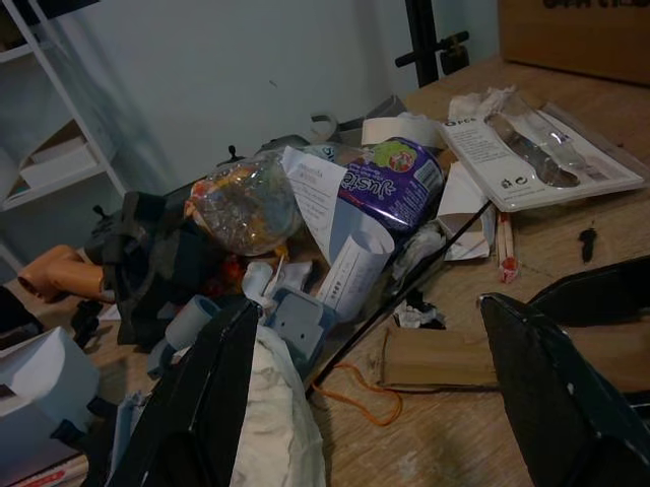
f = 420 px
### Looking at this photo, what's the depth of point column 318, row 264? Round it.
31 centimetres

### Distance of point column 207, row 423 from the lens? Round it.
7 centimetres

### Estimate the distance that separates point column 318, row 264 and point column 37, row 409. Round it.
19 centimetres

### Need the camera-distance difference: point column 507, row 37 minus point column 37, row 409. Round it.
29 centimetres

### How far is point column 185, row 213 from where the picture was taken? Round it.
36 centimetres

